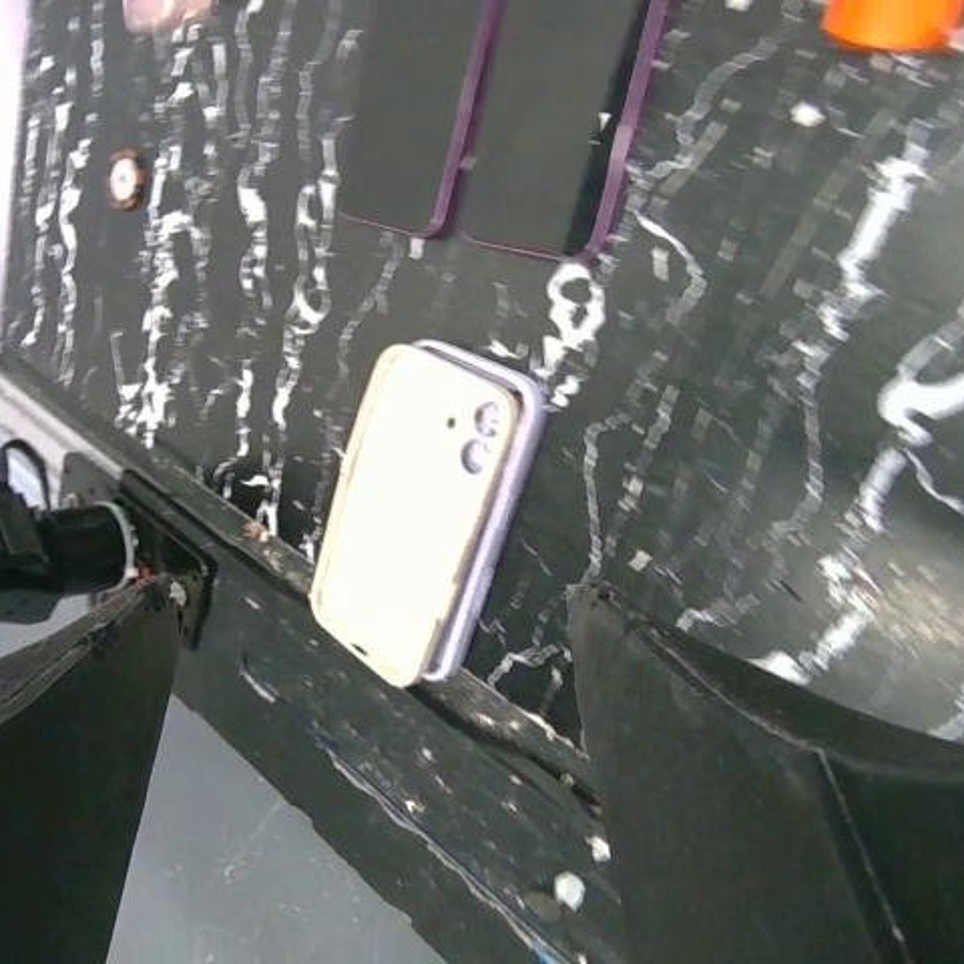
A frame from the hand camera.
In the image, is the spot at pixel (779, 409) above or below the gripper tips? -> Above
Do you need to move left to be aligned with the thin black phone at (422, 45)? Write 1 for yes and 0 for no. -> 0
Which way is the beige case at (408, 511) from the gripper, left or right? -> Right
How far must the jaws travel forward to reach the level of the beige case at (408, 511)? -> 15.1 centimeters
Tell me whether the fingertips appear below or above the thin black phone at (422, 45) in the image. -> Below
